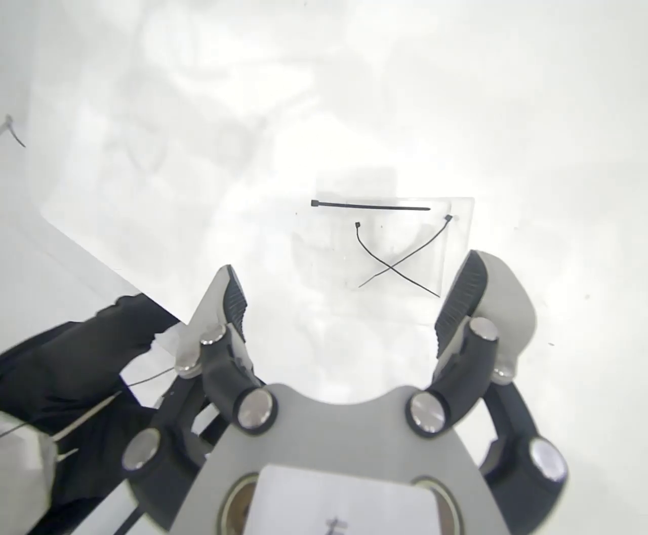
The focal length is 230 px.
point (325, 361) distance from viewpoint	24.0 centimeters
camera depth of point (277, 138)	19.8 centimeters
distance between point (522, 113) and point (325, 361)	27.3 centimeters
point (522, 113) distance from viewpoint	16.0 centimeters
d(point (262, 238), point (451, 218))	17.3 centimeters
